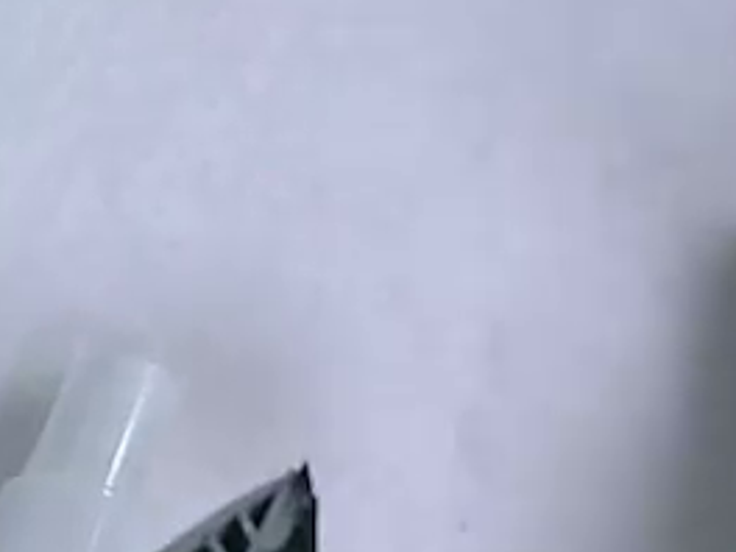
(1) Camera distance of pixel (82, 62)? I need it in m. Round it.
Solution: approx. 0.23 metres
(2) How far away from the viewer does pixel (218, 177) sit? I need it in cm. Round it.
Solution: approx. 23 centimetres
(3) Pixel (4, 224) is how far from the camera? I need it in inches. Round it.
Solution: approx. 8 inches
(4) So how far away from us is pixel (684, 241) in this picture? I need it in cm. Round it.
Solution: approx. 24 centimetres
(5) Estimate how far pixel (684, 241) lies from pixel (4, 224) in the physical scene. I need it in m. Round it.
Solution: approx. 0.13 metres
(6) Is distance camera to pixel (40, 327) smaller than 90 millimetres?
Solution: nope
